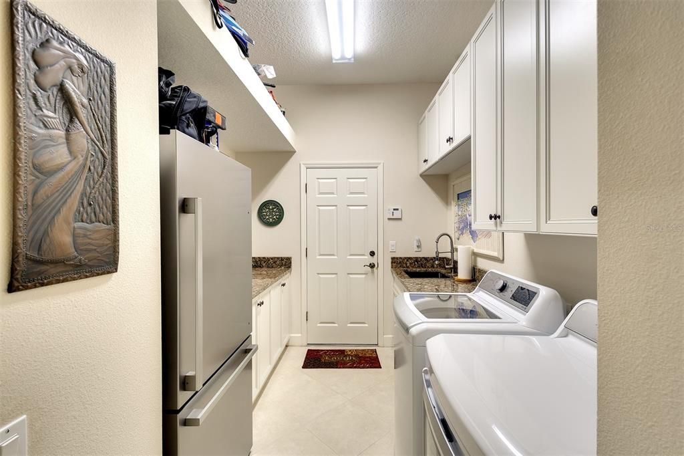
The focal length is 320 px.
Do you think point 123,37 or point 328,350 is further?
point 328,350

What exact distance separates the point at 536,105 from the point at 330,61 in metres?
2.16

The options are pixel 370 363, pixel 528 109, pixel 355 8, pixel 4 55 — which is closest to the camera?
pixel 4 55

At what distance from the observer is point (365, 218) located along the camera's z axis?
11.3 feet

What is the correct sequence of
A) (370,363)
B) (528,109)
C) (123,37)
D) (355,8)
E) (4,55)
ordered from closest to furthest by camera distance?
(4,55)
(123,37)
(528,109)
(355,8)
(370,363)

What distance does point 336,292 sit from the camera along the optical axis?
11.4 feet

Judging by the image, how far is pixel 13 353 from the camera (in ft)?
1.87

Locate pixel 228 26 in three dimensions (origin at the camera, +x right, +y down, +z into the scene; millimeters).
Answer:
(-552, -981, 1540)

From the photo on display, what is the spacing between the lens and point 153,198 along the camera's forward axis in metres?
0.98

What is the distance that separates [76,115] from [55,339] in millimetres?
473

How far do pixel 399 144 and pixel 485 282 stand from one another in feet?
6.38

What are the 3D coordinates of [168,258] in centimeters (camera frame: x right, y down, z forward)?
(-59, 10, 107)

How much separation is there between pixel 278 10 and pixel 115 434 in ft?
8.11

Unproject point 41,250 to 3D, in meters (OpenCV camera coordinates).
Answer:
(-0.59, 0.04, 0.61)

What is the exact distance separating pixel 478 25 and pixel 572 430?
8.62ft

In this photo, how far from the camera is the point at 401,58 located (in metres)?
2.83

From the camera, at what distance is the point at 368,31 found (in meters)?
2.42

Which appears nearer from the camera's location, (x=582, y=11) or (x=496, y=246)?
(x=582, y=11)

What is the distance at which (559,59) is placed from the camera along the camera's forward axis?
108 centimetres

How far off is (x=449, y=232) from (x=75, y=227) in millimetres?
3170

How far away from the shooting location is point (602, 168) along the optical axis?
0.42 metres

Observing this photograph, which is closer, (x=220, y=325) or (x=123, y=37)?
(x=123, y=37)

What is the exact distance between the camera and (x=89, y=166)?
0.72 meters
